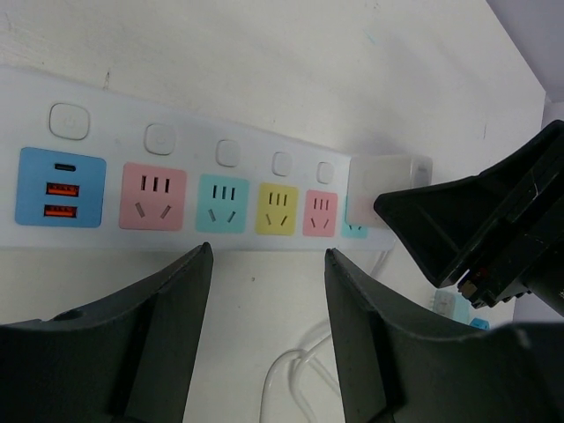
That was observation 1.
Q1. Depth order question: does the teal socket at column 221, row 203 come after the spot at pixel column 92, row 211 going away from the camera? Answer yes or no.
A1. Yes

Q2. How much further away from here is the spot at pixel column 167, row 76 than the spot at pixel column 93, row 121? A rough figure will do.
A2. The spot at pixel column 167, row 76 is farther by 5 cm.

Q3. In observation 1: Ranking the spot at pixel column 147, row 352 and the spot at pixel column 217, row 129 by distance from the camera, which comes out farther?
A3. The spot at pixel column 217, row 129 lies farther out.

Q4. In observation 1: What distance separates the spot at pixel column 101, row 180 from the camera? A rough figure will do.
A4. I'd estimate 16 cm.

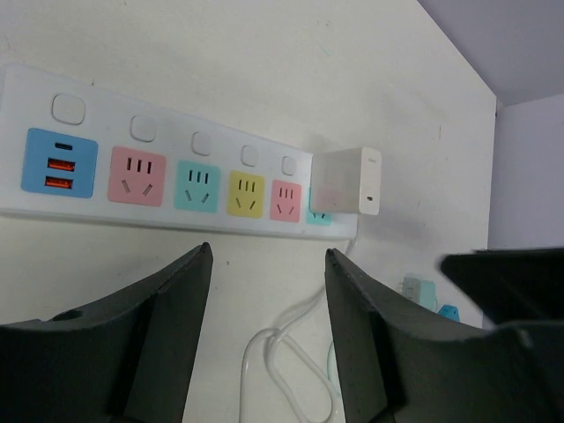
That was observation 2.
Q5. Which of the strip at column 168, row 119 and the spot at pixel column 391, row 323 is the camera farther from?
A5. The strip at column 168, row 119, by depth.

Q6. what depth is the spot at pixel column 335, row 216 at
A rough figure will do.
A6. It's roughly 34 cm from the lens.

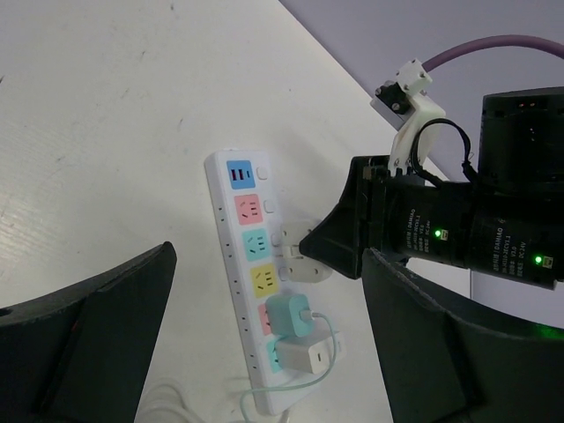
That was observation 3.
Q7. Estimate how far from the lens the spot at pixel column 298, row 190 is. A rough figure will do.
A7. Estimated at 50 cm.

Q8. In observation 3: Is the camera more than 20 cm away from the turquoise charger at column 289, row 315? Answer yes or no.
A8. Yes

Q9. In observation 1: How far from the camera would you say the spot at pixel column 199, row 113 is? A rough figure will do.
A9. Somewhere near 23 cm.

